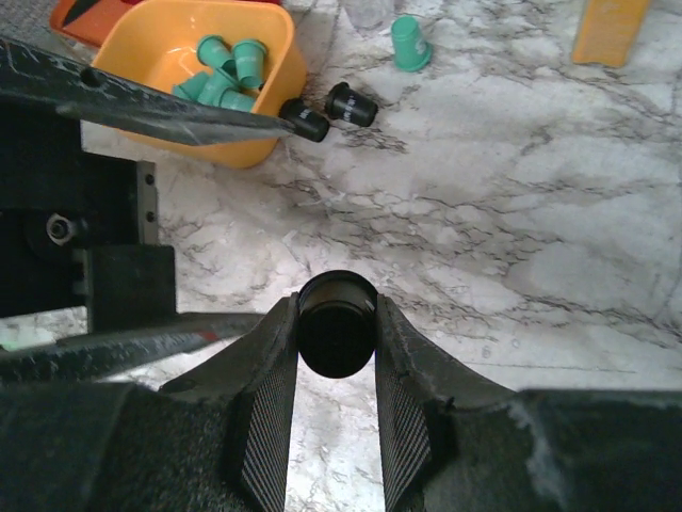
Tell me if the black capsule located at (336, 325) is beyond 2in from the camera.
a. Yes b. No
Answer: a. Yes
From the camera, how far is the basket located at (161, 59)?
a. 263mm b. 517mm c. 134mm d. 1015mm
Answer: b. 517mm
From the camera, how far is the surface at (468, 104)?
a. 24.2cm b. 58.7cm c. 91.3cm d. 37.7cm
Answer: d. 37.7cm
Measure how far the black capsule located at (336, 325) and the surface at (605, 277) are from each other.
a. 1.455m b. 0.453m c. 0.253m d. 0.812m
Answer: c. 0.253m
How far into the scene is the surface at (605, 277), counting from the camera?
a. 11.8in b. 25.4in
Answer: a. 11.8in
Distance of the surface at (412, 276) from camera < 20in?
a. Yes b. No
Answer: a. Yes
